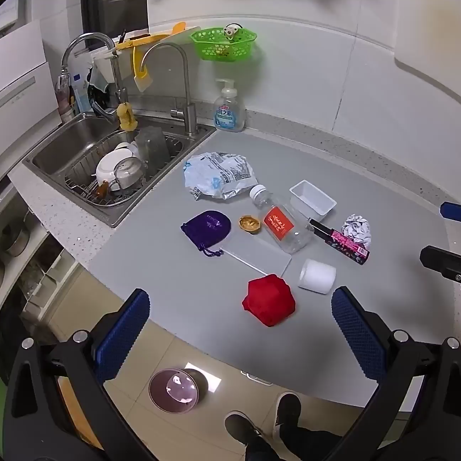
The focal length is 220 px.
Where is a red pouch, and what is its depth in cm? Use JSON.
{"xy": [268, 301], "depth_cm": 25.7}
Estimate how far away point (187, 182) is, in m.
0.40
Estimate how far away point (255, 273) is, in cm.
32.8
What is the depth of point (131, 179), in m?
0.48
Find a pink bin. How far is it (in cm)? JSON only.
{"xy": [177, 390], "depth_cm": 79.2}
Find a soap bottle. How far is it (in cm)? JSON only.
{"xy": [228, 109], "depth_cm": 51.8}
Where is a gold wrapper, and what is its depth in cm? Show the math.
Location: (249, 223)
Endpoints: (238, 220), (261, 228)
Apparent size = sqrt((261 - 238)^2 + (228 - 220)^2) = 24 px
True size ≈ 4.2 cm
Distance from the camera = focal length * true size / apparent size = 220 * 4.2 / 24 = 38.5 cm
